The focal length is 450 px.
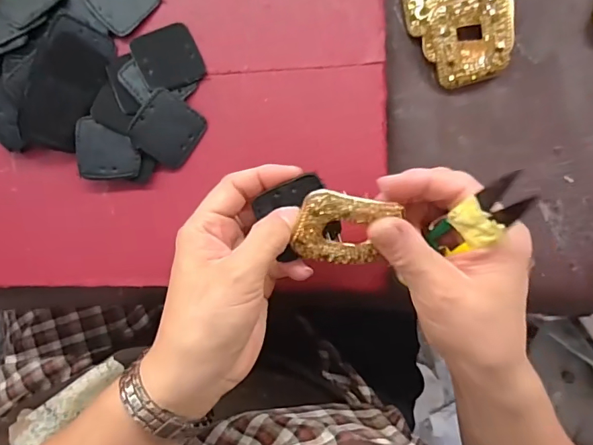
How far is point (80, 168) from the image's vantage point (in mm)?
303

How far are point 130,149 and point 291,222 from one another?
133 millimetres

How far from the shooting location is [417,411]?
1.588ft

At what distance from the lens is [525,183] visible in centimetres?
32.7

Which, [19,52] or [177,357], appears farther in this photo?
[19,52]

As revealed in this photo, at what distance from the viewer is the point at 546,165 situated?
326 mm

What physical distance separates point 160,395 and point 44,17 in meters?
0.270

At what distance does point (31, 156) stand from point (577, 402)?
107.2 cm

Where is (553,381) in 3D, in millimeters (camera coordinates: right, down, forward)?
(511, 319, 959)

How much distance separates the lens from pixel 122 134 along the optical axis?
0.303 meters

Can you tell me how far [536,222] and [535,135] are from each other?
5.9 centimetres

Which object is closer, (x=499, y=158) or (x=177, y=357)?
(x=177, y=357)

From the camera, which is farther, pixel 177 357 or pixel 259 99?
pixel 259 99

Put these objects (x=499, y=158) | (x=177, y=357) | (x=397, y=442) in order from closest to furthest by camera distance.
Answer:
(x=177, y=357)
(x=397, y=442)
(x=499, y=158)

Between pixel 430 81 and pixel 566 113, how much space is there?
0.092 meters

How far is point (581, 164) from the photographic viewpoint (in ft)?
1.061

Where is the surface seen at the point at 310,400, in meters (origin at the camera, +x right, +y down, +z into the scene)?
(0.011, 0.152, 0.387)

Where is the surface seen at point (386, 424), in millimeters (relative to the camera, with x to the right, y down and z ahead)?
(59, 135, 309)

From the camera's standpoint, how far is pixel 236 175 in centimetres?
26.0

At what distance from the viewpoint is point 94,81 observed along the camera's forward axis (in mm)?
303

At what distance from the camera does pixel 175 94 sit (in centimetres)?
30.8

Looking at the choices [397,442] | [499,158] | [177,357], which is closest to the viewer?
[177,357]

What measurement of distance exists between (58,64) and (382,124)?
0.222 m
